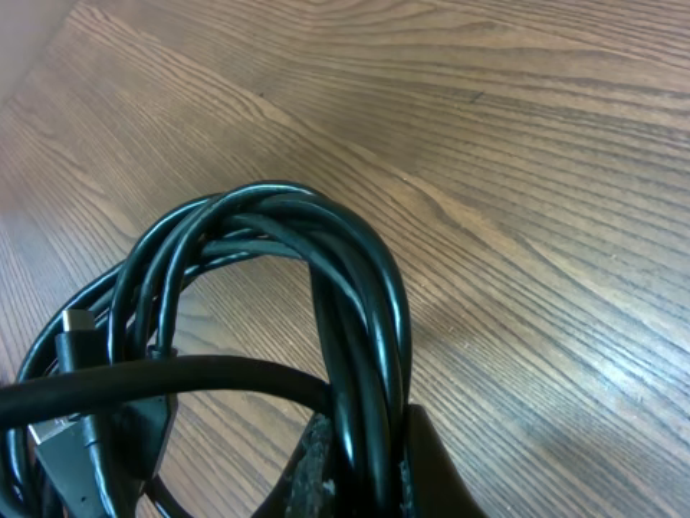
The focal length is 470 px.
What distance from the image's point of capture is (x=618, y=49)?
255 millimetres

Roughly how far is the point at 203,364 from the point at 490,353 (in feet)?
0.607

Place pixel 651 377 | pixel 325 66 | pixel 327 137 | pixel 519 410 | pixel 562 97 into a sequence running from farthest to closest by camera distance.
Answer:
1. pixel 325 66
2. pixel 327 137
3. pixel 562 97
4. pixel 519 410
5. pixel 651 377

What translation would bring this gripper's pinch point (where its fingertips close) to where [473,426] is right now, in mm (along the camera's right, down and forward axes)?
(58, 52, 140)

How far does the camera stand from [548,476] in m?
0.210

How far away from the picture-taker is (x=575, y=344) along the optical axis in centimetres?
22.1

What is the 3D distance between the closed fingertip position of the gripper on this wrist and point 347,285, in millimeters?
30

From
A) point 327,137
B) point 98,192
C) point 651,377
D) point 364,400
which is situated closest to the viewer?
point 364,400

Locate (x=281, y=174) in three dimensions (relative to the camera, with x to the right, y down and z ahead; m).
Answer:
(-0.049, -0.066, 0.370)

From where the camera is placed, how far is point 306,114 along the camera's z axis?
376mm

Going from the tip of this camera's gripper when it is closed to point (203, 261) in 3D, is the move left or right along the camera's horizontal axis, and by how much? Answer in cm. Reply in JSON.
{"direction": "left", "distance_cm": 4.7}

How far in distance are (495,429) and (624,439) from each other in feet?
0.193

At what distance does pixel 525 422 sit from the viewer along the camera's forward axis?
0.730 ft

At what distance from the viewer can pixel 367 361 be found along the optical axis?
0.090 metres

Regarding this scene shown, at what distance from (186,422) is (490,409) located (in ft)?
0.720

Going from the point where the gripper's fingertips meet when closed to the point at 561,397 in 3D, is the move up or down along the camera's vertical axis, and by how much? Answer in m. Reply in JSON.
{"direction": "down", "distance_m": 0.033}

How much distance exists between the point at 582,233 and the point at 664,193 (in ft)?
0.142

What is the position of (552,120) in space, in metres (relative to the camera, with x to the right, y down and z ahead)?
(0.122, -0.082, 0.264)

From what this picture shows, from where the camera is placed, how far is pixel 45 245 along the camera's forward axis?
0.530 m

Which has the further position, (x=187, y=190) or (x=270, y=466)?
(x=187, y=190)

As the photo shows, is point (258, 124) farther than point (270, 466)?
Yes

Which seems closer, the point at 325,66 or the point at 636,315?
the point at 636,315

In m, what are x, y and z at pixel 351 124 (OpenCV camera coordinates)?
(0.005, -0.100, 0.348)

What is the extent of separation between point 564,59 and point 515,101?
3.8 centimetres

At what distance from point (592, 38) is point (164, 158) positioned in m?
0.378

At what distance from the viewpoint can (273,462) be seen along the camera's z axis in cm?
29.3

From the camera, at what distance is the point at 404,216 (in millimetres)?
297
